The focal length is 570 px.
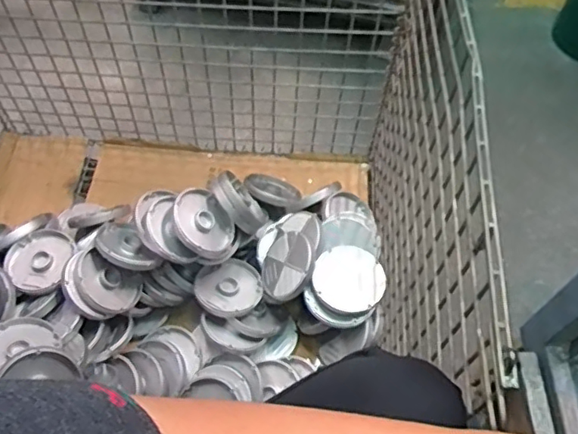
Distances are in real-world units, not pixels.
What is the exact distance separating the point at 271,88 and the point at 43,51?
49.8cm

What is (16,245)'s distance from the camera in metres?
1.090

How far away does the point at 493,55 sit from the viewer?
6.109 ft

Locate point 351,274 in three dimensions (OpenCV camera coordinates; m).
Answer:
(0.121, 0.112, 1.106)

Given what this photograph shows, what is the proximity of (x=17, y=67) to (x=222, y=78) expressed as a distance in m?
0.462

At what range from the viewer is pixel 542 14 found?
6.454 feet

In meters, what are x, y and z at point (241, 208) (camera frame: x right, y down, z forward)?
(-0.097, -0.017, 1.152)

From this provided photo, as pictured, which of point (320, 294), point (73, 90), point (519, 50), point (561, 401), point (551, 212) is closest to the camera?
point (561, 401)

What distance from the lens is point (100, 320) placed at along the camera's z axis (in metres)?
1.064

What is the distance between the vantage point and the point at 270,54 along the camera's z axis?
1.198 m

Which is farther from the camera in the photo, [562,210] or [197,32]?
[562,210]

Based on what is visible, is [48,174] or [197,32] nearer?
[197,32]

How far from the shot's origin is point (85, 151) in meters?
1.413

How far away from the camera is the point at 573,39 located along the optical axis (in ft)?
6.082

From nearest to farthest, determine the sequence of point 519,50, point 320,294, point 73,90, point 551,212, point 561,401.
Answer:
point 561,401 → point 320,294 → point 73,90 → point 551,212 → point 519,50

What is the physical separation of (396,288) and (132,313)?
528 millimetres

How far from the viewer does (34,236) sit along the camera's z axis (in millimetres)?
1100

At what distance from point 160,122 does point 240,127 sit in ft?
0.665

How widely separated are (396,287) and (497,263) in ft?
1.612

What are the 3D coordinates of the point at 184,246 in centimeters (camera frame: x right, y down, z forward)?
(-20.3, 5.7, 108.5)

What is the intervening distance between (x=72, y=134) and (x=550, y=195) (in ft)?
4.207

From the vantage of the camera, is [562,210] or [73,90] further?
[562,210]

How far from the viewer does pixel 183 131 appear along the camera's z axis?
1.405 m
